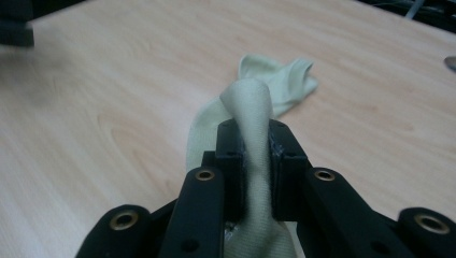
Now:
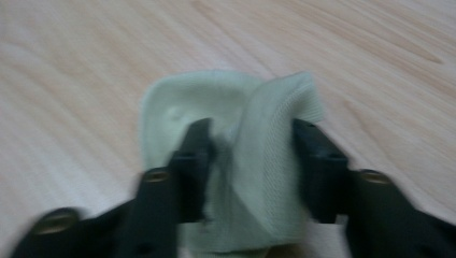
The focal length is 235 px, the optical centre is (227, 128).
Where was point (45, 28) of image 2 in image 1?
[171, 47]
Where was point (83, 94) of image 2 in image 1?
[197, 69]
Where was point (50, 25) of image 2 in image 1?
[172, 46]
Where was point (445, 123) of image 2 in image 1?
[342, 77]
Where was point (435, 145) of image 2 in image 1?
[338, 84]
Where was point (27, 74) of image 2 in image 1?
[169, 63]
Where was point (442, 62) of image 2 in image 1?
[340, 60]
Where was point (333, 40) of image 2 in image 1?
[298, 52]
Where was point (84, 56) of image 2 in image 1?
[193, 57]
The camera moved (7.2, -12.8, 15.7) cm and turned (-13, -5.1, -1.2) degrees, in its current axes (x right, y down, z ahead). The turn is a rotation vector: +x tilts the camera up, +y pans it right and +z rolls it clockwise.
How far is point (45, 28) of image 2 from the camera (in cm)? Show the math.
In image 1: (171, 47)
Lens distortion: small
With the camera's turn undone = (171, 47) rotated by (13, 5.1, 1.2) degrees = (190, -18)
Parallax in x = 190 − 45 = 145 px
Pixels from centre = 190 − 227 = -37 px
Depth = (focal length × move right − pixels from centre × move ahead) / parallax = (235 × 7.2 − (-37) × 15.7) / 145 = (1692 − (-580.9)) / 145 = 2272.9 / 145 = 15.7 cm
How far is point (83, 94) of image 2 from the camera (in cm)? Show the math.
In image 1: (197, 69)
Lens distortion: small
With the camera's turn undone = (197, 69) rotated by (13, 5.1, 1.2) degrees = (218, 8)
Parallax in x = 218 − 83 = 135 px
Pixels from centre = 218 − 227 = -9 px
Depth = (focal length × move right − pixels from centre × move ahead) / parallax = (235 × 7.2 − (-9) × 15.7) / 135 = (1692 − (-141.3)) / 135 = 1833.3 / 135 = 13.6 cm
